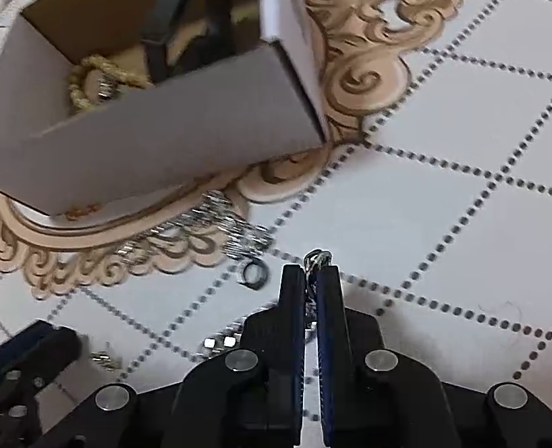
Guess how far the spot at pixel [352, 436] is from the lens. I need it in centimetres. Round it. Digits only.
6
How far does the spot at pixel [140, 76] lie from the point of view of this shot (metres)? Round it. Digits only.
0.23
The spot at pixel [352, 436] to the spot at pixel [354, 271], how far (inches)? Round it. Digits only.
4
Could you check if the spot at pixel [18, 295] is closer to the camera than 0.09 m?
No
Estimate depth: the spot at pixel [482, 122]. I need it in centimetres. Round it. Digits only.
16
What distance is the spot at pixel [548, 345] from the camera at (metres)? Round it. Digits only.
0.13
